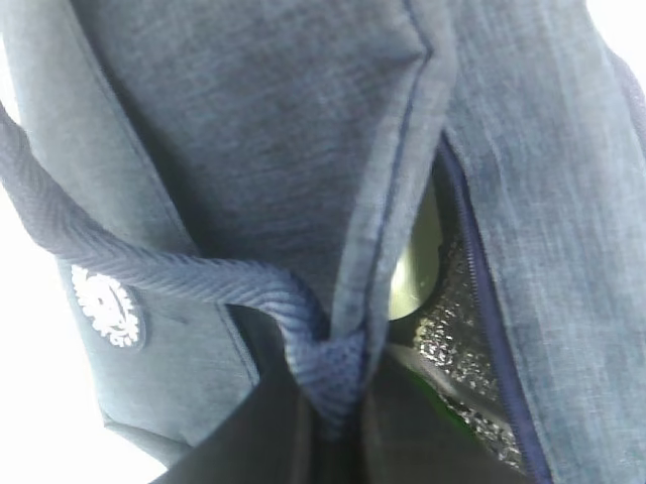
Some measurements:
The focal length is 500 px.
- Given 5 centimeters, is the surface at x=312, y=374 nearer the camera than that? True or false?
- False.
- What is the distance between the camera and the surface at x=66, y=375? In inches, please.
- About 10.2 inches.
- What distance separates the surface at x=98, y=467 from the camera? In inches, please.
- About 10.6 inches.
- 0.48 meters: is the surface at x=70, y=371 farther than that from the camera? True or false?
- False.
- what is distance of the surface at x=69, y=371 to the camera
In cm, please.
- About 25.8 centimeters.
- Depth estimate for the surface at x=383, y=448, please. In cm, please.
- About 6.8 centimeters.
